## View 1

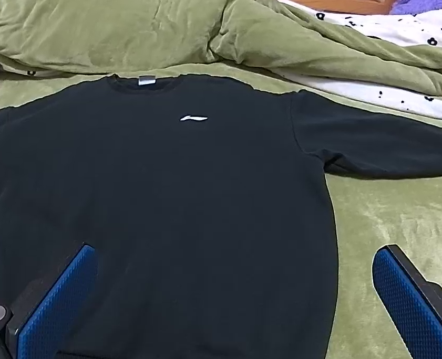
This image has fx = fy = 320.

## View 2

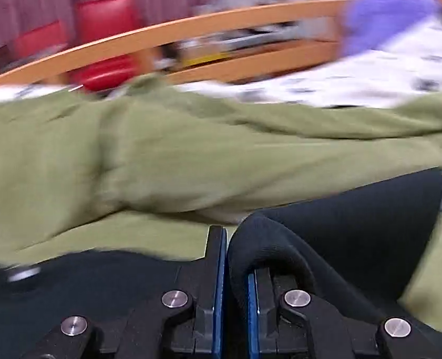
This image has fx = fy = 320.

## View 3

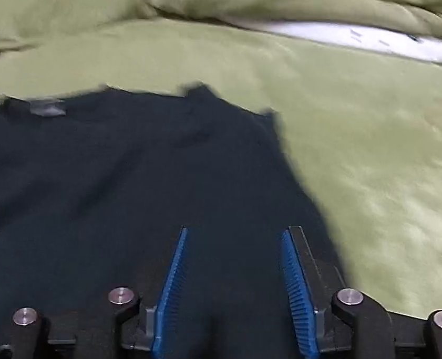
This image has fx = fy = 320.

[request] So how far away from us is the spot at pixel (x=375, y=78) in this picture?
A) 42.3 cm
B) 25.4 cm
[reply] A
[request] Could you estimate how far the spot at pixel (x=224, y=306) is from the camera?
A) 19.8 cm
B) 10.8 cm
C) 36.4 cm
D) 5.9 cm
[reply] A
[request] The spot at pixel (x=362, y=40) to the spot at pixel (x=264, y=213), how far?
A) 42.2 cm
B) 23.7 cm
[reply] A
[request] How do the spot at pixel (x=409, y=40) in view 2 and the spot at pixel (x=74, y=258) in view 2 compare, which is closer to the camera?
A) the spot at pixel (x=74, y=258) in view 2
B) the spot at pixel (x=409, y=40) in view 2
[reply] A
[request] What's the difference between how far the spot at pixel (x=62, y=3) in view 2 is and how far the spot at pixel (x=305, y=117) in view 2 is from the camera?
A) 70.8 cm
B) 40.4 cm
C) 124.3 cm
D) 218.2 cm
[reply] C
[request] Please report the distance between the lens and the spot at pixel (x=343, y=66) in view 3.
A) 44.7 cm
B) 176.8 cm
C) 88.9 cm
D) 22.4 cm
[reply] A
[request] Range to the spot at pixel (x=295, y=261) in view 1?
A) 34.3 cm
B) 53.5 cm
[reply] A
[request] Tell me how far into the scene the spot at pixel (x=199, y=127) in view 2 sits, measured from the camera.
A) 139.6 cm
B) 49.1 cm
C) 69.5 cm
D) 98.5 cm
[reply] B
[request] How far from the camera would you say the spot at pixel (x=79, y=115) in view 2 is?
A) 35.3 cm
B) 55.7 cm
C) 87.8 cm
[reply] B
